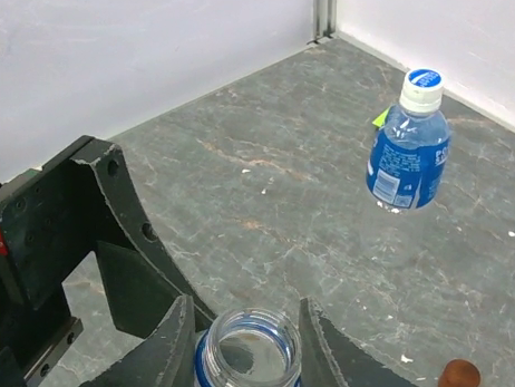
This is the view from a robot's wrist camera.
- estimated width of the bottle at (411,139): 2.4 in.
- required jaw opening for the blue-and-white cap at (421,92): 1.2 in.
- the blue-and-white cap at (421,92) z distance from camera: 14.2 in.
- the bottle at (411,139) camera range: 15.2 in.
